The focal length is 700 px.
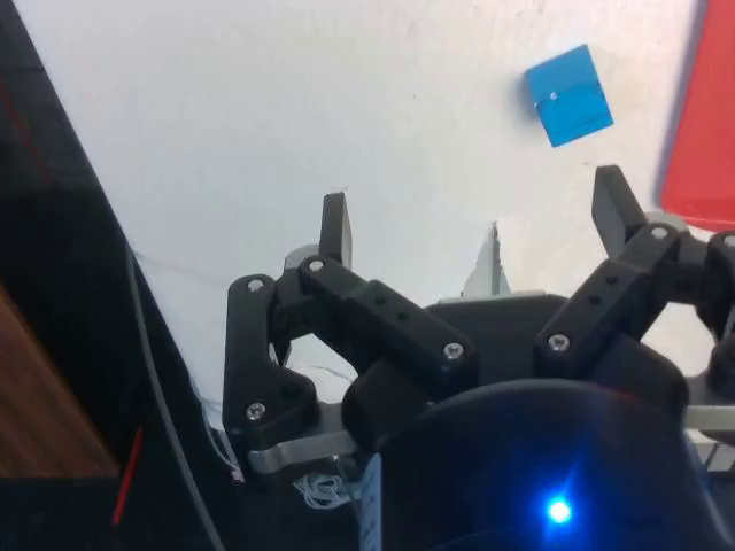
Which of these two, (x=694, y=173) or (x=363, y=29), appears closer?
(x=363, y=29)

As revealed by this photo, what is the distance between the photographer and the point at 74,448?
140.6 cm

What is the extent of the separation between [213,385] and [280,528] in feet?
0.999

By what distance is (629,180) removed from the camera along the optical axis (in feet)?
2.139

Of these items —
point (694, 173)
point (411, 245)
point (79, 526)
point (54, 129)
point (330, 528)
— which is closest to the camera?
point (694, 173)

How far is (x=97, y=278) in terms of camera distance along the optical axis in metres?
1.696

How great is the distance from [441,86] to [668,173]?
22.5cm

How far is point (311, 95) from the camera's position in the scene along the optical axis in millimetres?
597

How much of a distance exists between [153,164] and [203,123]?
7.2cm

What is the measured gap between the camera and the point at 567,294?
76.4 cm

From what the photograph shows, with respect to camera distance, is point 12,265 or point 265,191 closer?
point 265,191

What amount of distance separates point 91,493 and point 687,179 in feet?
3.834

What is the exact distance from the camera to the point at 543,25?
545 millimetres

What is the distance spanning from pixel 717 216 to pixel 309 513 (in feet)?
2.371

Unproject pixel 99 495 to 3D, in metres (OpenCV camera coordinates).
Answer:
(-0.507, 0.389, 1.320)

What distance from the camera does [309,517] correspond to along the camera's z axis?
1078mm

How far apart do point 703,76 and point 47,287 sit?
1.578 meters

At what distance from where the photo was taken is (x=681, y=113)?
0.593m

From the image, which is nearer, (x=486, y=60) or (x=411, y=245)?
(x=486, y=60)

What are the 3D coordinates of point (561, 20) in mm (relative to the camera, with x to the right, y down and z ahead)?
(147, -206, 542)

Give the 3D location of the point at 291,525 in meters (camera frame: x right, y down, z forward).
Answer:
(-0.121, 0.365, 1.079)

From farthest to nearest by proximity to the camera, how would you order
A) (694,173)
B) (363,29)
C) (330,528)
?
(330,528) → (694,173) → (363,29)

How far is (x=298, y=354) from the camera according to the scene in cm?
85.8
